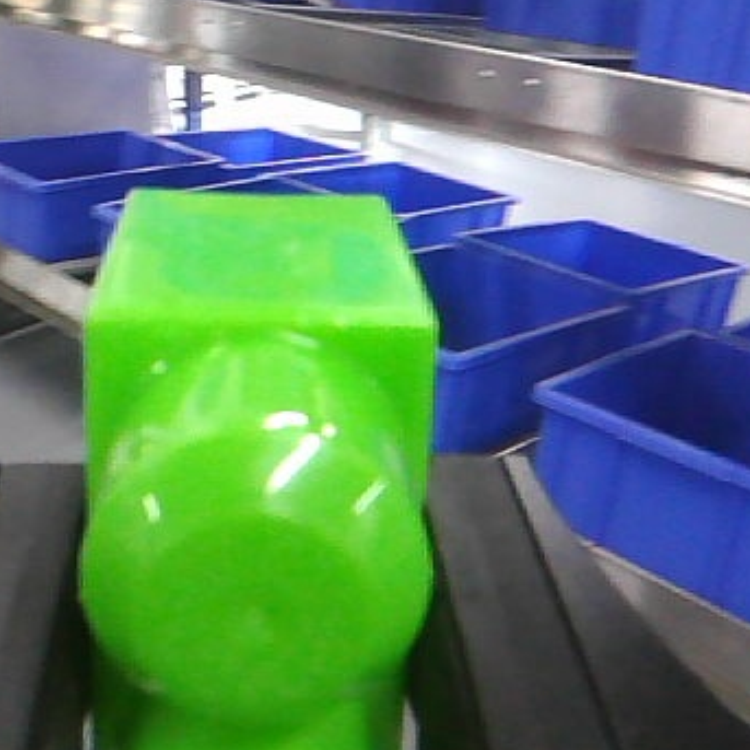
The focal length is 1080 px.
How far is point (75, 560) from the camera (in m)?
0.10
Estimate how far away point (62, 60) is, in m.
2.39
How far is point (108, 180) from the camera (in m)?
2.03
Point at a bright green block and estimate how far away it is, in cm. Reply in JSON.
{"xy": [263, 326], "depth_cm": 9.6}
